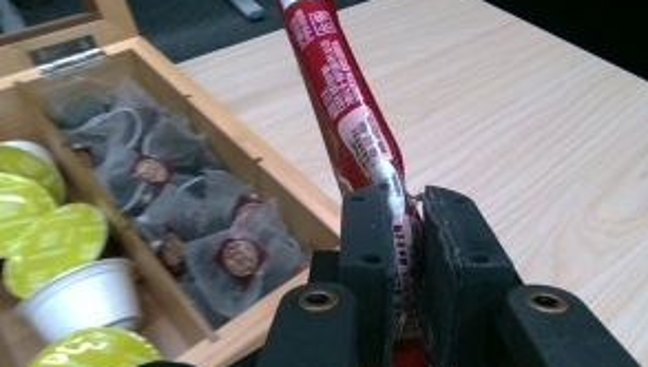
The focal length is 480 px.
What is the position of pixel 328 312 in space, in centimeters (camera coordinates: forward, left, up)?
(6.9, -0.1, -1.9)

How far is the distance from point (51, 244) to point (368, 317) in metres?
0.219

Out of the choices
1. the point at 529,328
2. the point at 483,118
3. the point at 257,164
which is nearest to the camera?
the point at 529,328

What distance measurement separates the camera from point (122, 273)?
0.232 m

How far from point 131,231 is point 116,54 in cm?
15.3

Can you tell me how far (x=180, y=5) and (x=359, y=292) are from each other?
7.046ft

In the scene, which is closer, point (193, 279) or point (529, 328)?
point (529, 328)

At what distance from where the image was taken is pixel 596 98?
0.432 m

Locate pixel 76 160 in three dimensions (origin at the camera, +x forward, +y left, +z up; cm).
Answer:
(25.0, 12.3, 1.1)

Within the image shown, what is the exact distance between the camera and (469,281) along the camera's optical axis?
7.5 centimetres

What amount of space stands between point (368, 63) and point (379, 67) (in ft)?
0.039

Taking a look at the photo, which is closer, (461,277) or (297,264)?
(461,277)

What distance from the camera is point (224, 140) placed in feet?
0.876

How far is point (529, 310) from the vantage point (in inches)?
2.64

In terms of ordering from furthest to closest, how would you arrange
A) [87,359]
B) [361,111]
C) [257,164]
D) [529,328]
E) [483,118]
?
[483,118] → [257,164] → [87,359] → [361,111] → [529,328]

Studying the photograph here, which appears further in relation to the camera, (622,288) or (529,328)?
(622,288)

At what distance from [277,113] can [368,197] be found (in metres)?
0.310

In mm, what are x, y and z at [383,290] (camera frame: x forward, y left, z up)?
(77, -10, -18)

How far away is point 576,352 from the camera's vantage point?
0.190 feet

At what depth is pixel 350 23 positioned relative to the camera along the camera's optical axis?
1.687 ft

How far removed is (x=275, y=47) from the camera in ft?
1.554

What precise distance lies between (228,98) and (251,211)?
8.51 inches

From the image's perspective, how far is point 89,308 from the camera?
21.5 cm
